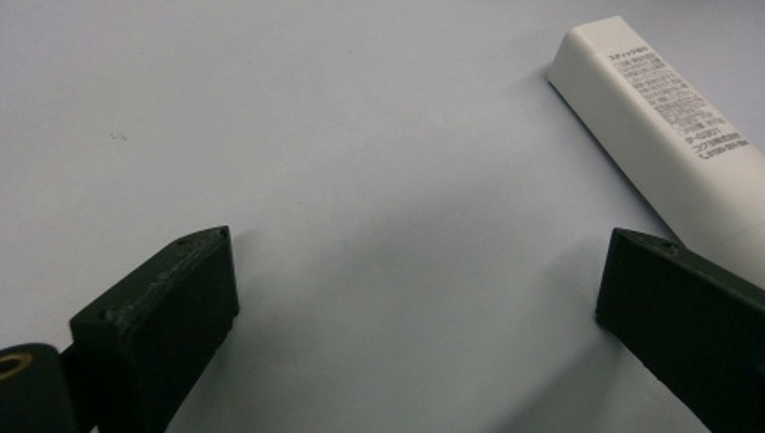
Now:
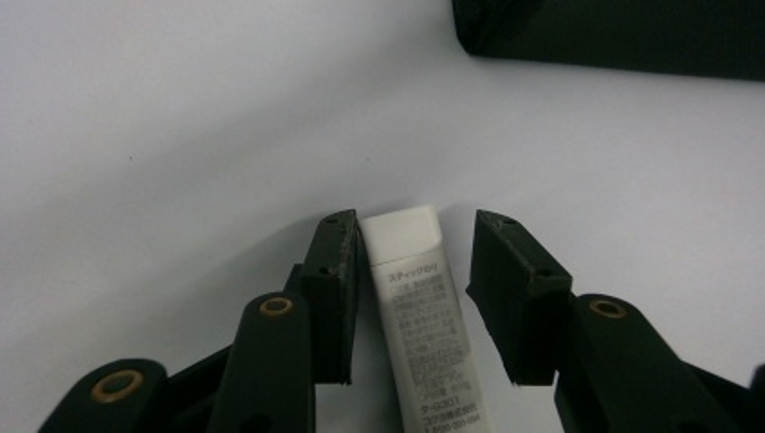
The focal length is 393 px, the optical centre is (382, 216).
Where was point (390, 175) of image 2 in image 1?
[558, 45]
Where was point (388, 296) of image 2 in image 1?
[613, 70]
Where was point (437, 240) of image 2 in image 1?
[637, 33]
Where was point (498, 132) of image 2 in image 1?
[635, 12]
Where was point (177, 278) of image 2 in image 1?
[399, 125]
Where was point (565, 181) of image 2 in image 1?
[709, 36]
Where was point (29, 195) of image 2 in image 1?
[272, 80]
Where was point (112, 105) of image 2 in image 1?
[330, 23]
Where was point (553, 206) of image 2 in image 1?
[707, 52]
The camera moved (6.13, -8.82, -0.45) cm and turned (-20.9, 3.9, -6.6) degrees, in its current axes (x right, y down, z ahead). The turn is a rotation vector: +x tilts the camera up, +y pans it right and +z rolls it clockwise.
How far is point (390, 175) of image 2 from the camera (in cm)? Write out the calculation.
Match in image 1: (558, 45)
Lens distortion: small
Without the rotation = (558, 45) rotated by (20.9, -3.9, 6.6) degrees = (599, -129)
Shift in y = -129 − 175 = -304 px
Pixels from centre = -129 − 216 = -345 px
Depth = (focal length × move down − pixels from centre × move ahead) ÷ shift = (393 × (-8.82) − (-345) × (-0.45)) ÷ (-304) = (-3466.26 − 155.25) ÷ (-304) = -3621.51 ÷ (-304) = 11.9 cm
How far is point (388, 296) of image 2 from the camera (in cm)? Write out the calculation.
Match in image 1: (613, 70)
Lens distortion: small
Without the rotation = (613, 70) rotated by (20.9, -3.9, 6.6) degrees = (651, -82)
Shift in y = -82 − 296 = -378 px
Pixels from centre = -82 − 216 = -298 px
Depth = (focal length × move down − pixels from centre × move ahead) ÷ shift = (393 × (-8.82) − (-298) × (-0.45)) ÷ (-378) = (-3466.26 − 134.1) ÷ (-378) = -3600.36 ÷ (-378) = 9.5 cm
